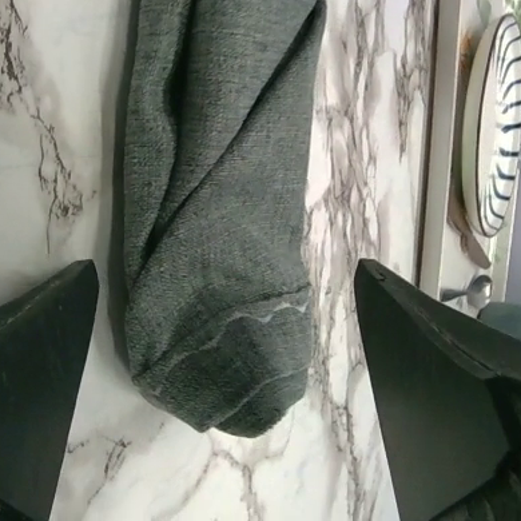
Q1. Tool tip moves 50 cm along its heading. Still short of the leaf-printed tray at column 480, row 0 afterwards? Yes or no?
A1. No.

Q2. Is the gripper more to the left than the blue-striped plate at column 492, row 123 is? Yes or no?
A2. Yes.

Q3. Would the gripper have to move left or right to meet the leaf-printed tray at column 480, row 0?
A3. right

Q4. Quick check: fingertips to the blue-striped plate, along the approach axis, how far (cm)? Digits only.
A4. 30.3

